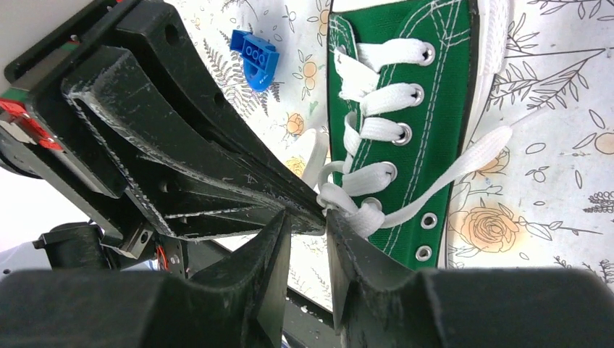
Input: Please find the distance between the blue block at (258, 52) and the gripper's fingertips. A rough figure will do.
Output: 15 centimeters
